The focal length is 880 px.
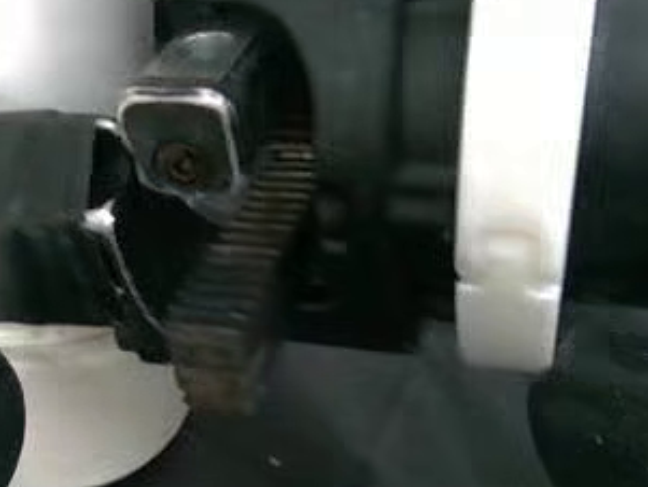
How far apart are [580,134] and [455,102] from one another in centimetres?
1.1

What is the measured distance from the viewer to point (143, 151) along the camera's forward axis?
0.263 ft

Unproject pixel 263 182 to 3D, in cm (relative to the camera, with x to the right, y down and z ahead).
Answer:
(-0.6, -0.6, 8.6)

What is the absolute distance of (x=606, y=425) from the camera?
0.267 ft

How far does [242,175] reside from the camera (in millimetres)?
82

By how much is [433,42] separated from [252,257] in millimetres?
25

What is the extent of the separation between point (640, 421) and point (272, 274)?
34mm

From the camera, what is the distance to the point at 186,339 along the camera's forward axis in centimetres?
7.8

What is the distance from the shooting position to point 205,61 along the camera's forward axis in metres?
0.081

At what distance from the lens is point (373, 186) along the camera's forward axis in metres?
0.083

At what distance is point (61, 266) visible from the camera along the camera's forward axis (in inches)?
3.39

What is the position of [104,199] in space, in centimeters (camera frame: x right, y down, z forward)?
(-2.2, -0.4, 8.5)

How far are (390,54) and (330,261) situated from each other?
0.021 meters

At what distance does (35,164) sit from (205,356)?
0.087 ft

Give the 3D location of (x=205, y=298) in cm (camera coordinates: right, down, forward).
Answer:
(-1.1, 0.5, 7.9)

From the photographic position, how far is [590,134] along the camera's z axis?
0.258ft

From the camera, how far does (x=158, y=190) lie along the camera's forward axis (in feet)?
0.276
